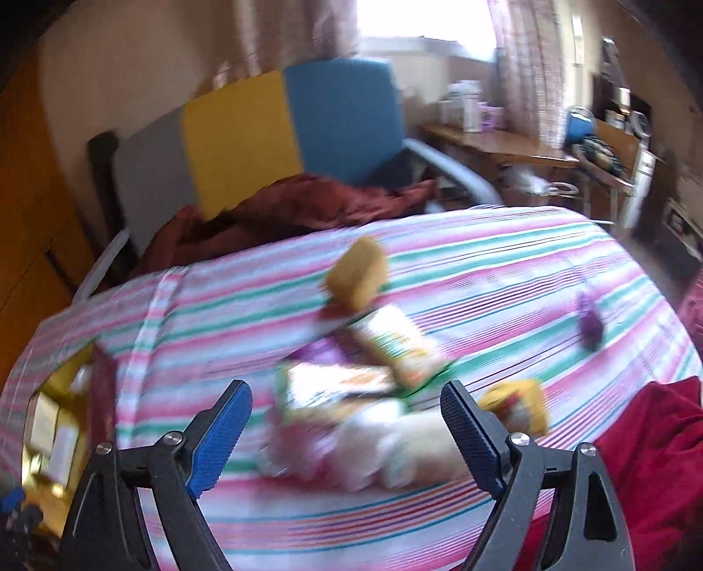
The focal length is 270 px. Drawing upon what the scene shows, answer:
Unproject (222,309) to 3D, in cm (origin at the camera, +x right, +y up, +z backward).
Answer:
(-16.4, -0.5, -33.6)

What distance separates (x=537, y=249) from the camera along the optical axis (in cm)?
34.3

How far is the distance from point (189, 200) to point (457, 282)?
0.902 metres

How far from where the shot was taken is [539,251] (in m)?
0.341

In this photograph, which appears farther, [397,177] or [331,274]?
[397,177]

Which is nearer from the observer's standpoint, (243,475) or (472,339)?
(243,475)

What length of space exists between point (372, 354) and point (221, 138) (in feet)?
2.817

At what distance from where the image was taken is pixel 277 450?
0.185 m

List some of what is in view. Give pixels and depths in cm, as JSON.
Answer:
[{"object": "striped tablecloth", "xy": [505, 281], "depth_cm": 30.7}, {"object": "yellow sponge block", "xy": [357, 281], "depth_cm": 28.3}, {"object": "green-edged packet", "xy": [396, 347], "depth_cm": 24.5}]

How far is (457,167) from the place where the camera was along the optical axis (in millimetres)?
622

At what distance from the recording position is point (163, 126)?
0.630 meters

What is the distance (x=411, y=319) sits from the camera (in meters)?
0.289

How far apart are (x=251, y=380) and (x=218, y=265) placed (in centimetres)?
24.0

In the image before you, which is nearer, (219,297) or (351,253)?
(351,253)

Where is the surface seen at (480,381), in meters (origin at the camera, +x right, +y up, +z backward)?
(0.127, -0.071, -0.225)

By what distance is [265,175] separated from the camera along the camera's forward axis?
0.788m

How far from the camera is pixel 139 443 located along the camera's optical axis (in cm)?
20.6

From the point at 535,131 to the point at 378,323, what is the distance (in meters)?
1.346
